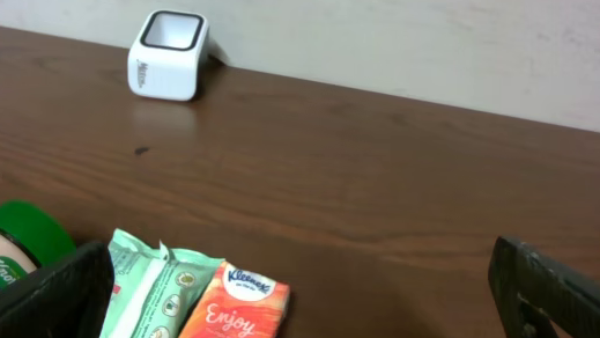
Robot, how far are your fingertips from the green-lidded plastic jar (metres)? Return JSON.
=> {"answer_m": 0.200}
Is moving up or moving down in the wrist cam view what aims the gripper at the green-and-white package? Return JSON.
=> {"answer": "down"}
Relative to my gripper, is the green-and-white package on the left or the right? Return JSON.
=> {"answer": "left"}
